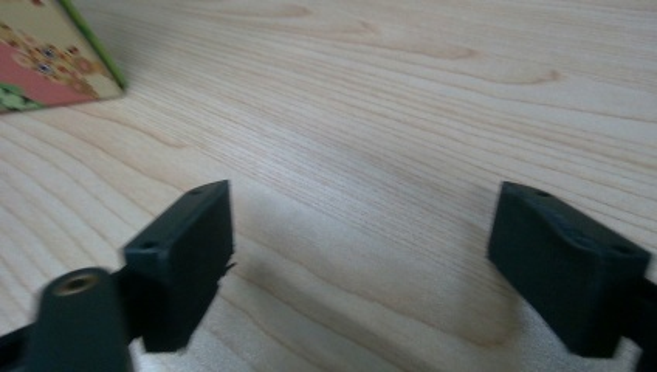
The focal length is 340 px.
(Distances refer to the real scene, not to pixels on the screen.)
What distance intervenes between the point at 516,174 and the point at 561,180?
0.014 meters

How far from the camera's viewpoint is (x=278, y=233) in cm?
11.3

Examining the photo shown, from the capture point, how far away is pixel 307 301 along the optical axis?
10.1 centimetres

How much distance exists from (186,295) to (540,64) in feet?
0.497

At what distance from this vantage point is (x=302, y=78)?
14.7 cm

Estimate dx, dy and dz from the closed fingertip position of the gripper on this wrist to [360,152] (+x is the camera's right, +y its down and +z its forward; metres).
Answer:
(0.003, -0.021, 0.012)

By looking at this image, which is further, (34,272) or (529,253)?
(34,272)

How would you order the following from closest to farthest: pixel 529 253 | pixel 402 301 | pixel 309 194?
pixel 529 253 < pixel 402 301 < pixel 309 194

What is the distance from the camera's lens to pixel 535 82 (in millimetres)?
131

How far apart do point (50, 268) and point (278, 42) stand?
130mm

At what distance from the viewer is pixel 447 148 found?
12.1cm

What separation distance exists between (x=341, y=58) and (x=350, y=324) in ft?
0.366

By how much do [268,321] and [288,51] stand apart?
11.8cm

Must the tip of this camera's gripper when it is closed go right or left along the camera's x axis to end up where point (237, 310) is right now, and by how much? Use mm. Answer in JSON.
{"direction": "left", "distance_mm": 36}

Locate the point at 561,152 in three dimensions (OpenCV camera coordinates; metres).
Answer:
(0.081, -0.012, 0.115)

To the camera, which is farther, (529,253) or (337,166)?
(337,166)

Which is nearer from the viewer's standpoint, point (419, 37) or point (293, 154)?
point (293, 154)

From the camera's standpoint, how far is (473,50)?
144 millimetres

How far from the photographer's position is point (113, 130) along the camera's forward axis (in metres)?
0.145

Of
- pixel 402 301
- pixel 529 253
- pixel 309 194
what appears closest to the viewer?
pixel 529 253

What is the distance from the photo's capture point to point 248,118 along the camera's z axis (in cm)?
13.9

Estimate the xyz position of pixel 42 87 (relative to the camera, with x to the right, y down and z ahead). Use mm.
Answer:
(-126, -44, 148)

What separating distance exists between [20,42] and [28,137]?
41mm

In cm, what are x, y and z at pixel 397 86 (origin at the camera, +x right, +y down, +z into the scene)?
(2.9, -4.2, 13.9)

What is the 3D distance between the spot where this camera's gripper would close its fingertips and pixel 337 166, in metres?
0.020

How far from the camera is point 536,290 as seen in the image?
0.238 feet

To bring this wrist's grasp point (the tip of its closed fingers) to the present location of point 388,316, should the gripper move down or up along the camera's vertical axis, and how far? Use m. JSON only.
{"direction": "down", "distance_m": 0.029}
